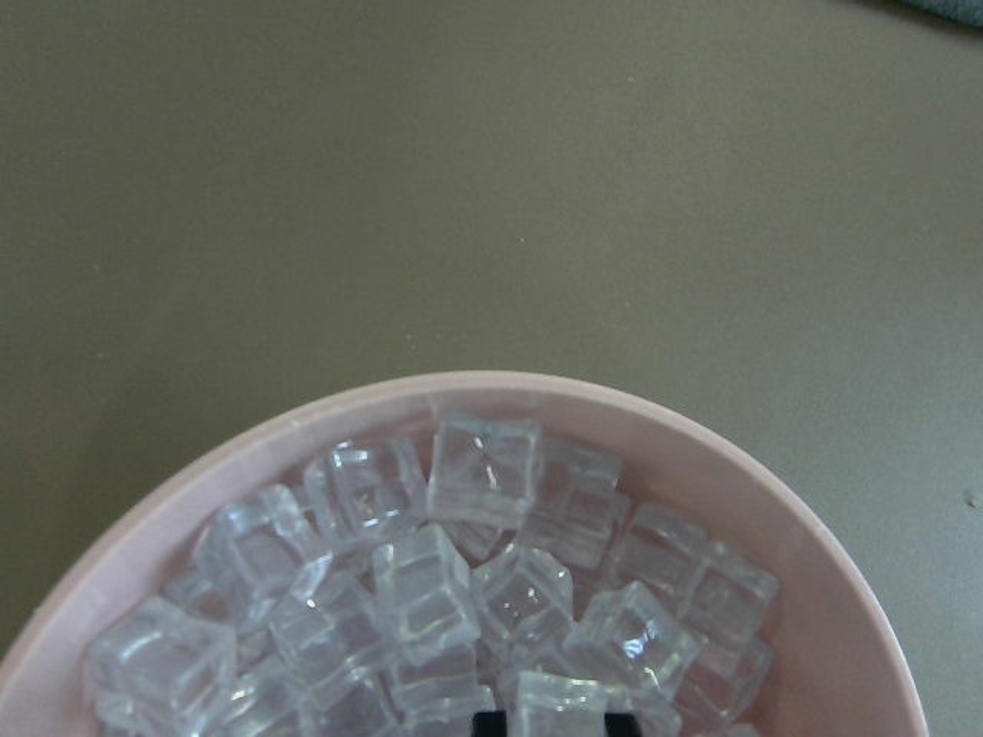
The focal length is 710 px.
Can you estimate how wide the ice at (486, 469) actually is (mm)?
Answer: 26 millimetres.
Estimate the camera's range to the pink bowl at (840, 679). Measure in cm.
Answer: 17.2 centimetres.
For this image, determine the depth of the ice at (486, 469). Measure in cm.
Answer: 17.0 centimetres.
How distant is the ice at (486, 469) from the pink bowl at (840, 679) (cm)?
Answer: 10.0 centimetres.
